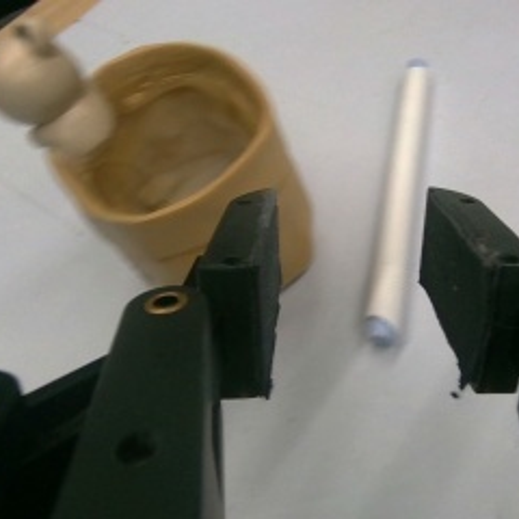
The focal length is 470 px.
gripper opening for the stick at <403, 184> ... 16 mm
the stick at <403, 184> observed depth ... 202 mm
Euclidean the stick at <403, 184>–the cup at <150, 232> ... 114 mm
